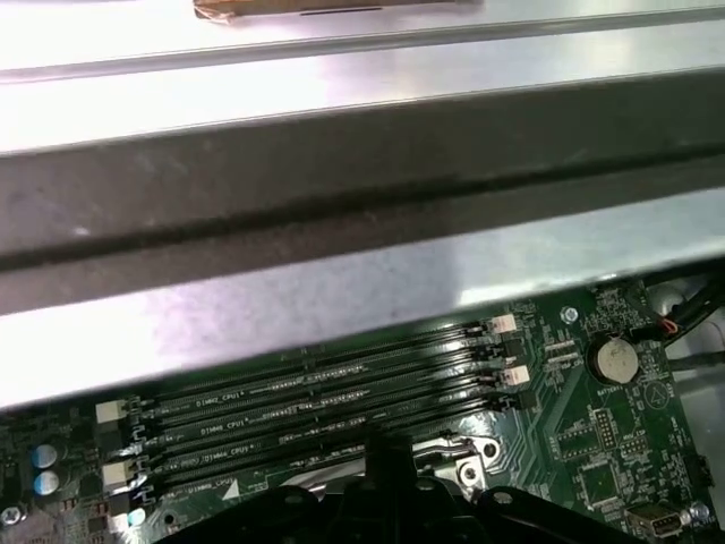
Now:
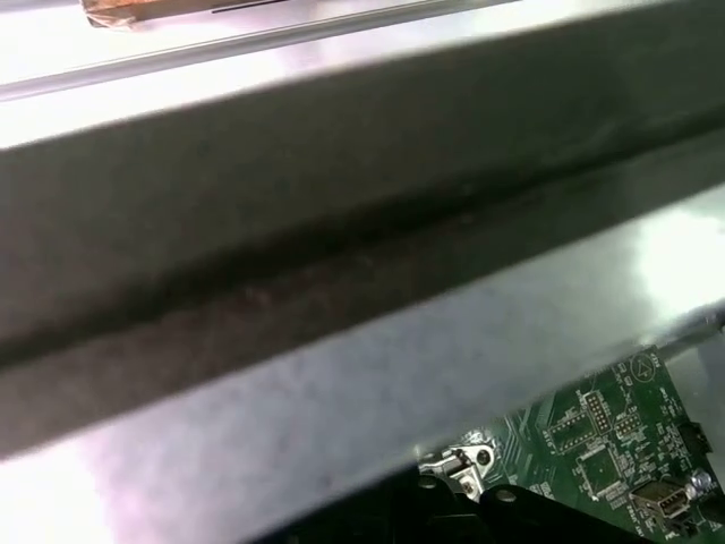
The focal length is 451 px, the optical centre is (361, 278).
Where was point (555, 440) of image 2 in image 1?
[560, 447]
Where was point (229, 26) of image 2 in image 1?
[310, 29]
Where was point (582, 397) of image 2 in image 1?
[592, 412]
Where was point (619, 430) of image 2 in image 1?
[624, 449]
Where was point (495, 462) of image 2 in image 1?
[500, 456]
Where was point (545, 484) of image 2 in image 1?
[544, 485]
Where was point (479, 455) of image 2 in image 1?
[486, 447]
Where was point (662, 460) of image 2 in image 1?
[662, 485]
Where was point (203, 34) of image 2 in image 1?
[290, 33]
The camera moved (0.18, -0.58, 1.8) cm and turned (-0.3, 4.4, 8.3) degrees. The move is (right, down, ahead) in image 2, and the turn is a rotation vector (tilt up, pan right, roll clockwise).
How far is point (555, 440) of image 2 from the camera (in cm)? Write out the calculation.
Same point in image 1: (560, 447)
Lens distortion: small
Corrected for the turn = (560, 447) rotated by (0.3, -4.4, -8.3) degrees = (541, 412)
Parallax in y = 412 - 440 = -28 px
Pixels from centre = 412 - 278 = 134 px
Depth = (focal length * move down - pixels from centre * move ahead) / parallax = (451 * (-0.58) - 134 * 1.8) / (-28) = (-261.58 - 241.2) / (-28) = -502.78 / (-28) = 18.0 cm
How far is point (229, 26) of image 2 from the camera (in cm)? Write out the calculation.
Same point in image 1: (310, 29)
Lens distortion: small
Corrected for the turn = (310, 29) rotated by (0.3, -4.4, -8.3) degrees = (238, 35)
Parallax in x = 238 - 229 = 9 px, too small to triangulate
Depth by eye ~ 20.6 cm
